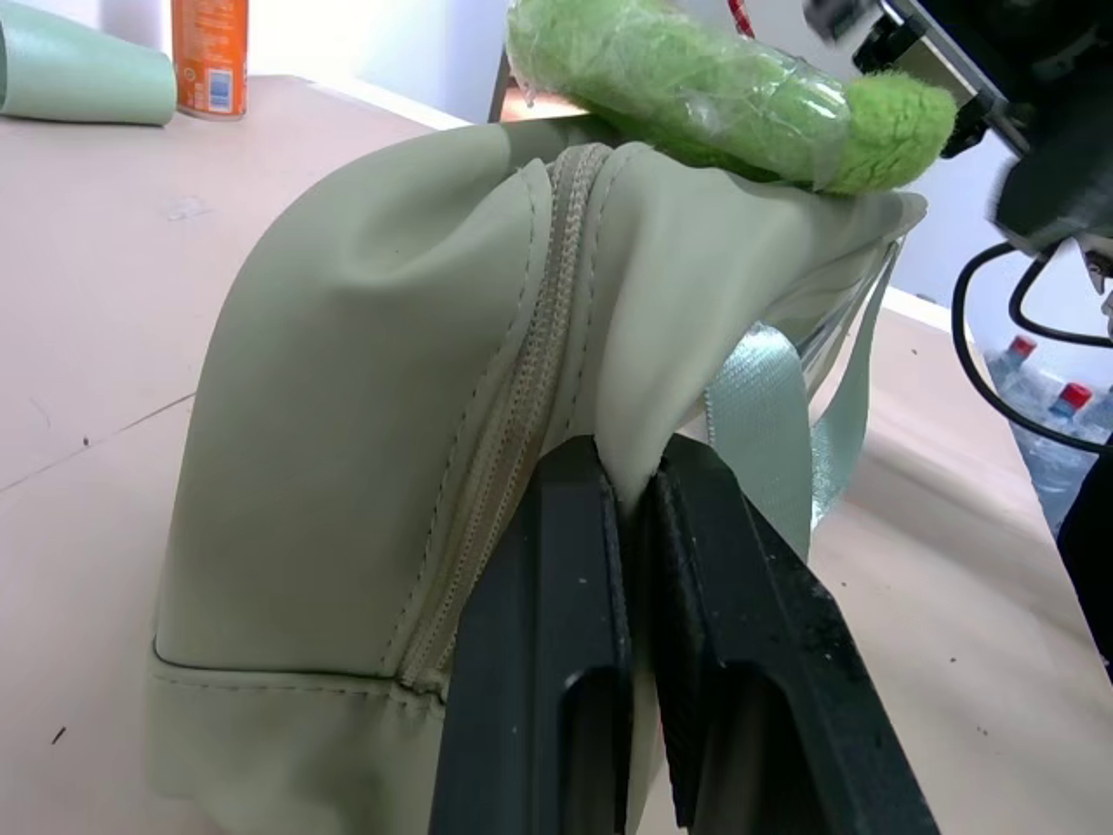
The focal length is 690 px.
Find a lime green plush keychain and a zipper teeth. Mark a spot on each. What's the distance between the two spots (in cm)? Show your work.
Lime green plush keychain: at (720, 100), depth ≈ 10.9 cm
Zipper teeth: at (508, 451), depth ≈ 9.8 cm
Gap in the image plane ≈ 6.5 cm
Depth gap = 10.9 - 9.8 = 1.1 cm
Distance = √(gap in the image plane² + depth gap²) = √(6.5² + 1.1²) = 6.6 cm
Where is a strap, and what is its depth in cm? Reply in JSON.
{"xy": [793, 468], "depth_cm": 11.4}
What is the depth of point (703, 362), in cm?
8.9
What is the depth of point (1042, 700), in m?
0.261
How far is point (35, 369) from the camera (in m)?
0.258
